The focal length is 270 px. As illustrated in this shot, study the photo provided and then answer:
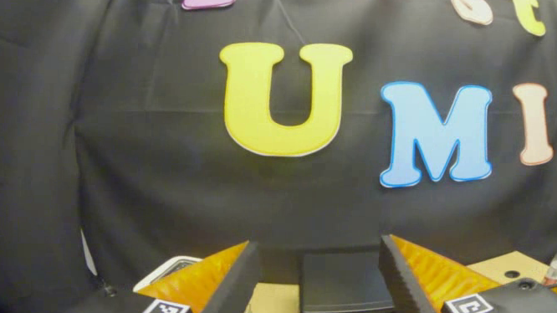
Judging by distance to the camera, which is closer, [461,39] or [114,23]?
[461,39]

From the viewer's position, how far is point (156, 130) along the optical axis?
72.0cm

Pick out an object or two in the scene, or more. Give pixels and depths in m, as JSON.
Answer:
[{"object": "oven", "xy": [345, 305], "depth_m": 0.373}]

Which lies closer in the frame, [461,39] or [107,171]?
[461,39]

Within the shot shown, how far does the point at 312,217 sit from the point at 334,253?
0.14 metres

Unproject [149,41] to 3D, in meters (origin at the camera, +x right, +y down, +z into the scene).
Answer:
(-0.438, -0.403, 0.726)

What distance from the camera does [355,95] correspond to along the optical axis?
0.67m

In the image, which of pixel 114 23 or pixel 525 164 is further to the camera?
pixel 114 23

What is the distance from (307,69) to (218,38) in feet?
0.95

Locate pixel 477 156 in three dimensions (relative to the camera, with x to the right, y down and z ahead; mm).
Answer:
(576, 19, 628)

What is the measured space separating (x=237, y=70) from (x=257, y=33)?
0.14 metres

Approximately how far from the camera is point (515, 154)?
1.992 ft

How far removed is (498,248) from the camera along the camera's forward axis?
653 millimetres

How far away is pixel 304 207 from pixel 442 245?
0.46m

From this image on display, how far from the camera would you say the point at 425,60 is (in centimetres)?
63.9

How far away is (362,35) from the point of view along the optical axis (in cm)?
65.9

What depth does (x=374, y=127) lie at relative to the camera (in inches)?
26.14

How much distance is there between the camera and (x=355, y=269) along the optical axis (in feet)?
1.63
